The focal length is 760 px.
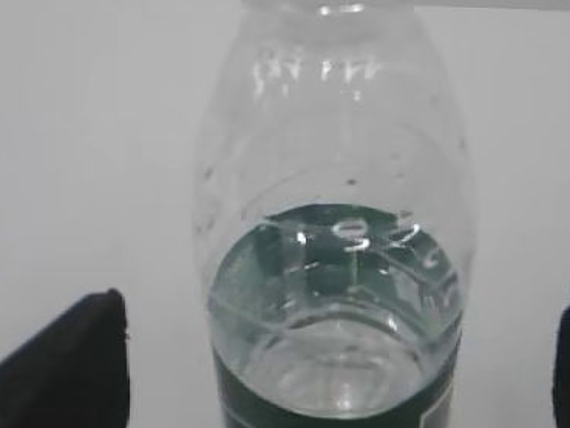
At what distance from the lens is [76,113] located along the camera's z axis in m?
0.383

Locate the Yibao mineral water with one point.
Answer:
(337, 278)

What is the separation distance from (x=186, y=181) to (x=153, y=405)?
4.50 inches

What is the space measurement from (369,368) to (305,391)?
0.013 meters

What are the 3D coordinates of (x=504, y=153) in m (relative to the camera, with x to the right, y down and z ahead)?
(0.100, -0.027, 0.339)

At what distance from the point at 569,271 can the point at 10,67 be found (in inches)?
12.17

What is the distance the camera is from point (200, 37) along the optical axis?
43.8cm

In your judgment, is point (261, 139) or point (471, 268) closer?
point (471, 268)

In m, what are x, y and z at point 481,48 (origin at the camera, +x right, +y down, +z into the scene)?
(0.110, -0.092, 0.412)

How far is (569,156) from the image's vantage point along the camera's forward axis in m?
0.334

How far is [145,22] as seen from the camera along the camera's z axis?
454 mm

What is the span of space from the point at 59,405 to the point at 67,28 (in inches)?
15.58

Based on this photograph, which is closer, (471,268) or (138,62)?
(471,268)

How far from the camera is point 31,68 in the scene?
0.419 m

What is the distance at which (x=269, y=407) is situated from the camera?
0.152m

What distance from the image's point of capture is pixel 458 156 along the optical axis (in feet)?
1.114

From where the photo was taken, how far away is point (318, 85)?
392mm

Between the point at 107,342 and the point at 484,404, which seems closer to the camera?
the point at 107,342
